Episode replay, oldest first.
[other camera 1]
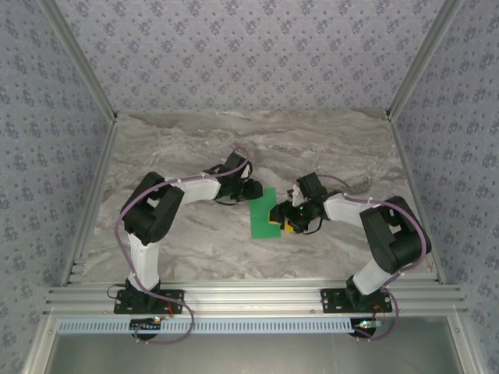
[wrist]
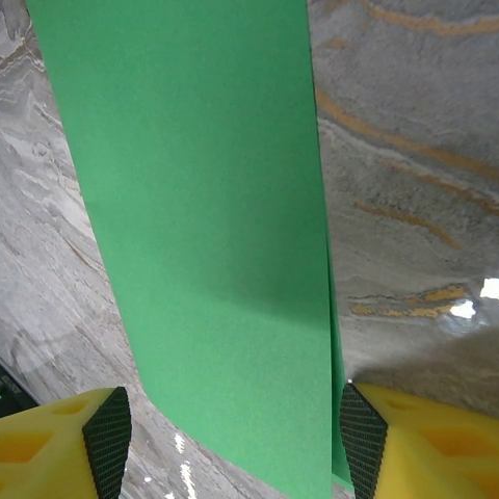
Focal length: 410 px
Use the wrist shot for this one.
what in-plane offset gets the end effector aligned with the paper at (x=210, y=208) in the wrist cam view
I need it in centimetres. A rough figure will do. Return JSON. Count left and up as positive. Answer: {"left_cm": 1, "up_cm": 4}
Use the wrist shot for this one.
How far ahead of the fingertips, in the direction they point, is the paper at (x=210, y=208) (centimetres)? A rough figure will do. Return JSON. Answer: {"result_cm": 3}
